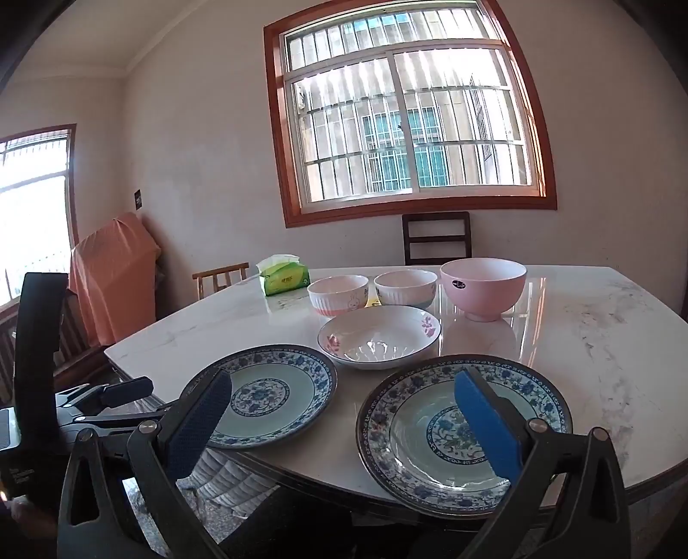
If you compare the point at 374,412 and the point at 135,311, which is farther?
the point at 135,311

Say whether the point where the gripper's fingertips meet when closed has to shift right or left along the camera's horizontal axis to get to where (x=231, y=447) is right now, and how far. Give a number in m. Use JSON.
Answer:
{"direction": "left", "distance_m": 0.099}

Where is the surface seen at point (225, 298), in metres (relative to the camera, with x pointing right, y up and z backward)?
(-0.354, -0.020, -0.747)

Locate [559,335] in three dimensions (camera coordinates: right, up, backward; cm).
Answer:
(32.2, -6.5, -29.2)

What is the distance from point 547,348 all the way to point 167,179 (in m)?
2.559

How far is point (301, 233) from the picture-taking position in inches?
59.43

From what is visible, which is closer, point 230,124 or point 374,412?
point 374,412

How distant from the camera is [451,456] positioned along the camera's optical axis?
6.73 inches

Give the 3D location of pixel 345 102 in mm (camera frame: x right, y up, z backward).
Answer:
(17, 1173, -1343)

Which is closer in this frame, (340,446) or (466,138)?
(340,446)

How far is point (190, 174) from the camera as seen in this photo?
167.6 cm

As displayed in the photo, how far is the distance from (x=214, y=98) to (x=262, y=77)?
44.9 cm

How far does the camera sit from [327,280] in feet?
1.753

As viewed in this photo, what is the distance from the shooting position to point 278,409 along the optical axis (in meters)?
0.262

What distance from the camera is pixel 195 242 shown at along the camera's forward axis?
72.82 inches

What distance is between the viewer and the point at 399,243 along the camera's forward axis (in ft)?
4.348

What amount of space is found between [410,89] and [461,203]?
0.767 metres

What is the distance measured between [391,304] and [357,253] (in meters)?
1.015

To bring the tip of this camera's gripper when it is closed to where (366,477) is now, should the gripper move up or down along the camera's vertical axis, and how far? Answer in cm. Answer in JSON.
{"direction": "down", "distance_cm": 11.1}

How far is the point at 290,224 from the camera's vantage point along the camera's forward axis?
59.49 inches

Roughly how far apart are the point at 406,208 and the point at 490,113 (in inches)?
31.94

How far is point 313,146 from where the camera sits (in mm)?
1523

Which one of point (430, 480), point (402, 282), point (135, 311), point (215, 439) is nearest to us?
point (430, 480)

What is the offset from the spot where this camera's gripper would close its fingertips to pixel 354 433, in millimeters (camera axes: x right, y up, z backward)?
(10, -95, -93)

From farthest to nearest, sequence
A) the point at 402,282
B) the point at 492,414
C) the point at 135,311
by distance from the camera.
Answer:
the point at 135,311, the point at 402,282, the point at 492,414

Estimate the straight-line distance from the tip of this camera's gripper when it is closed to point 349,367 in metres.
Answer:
0.210

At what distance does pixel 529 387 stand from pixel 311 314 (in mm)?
418
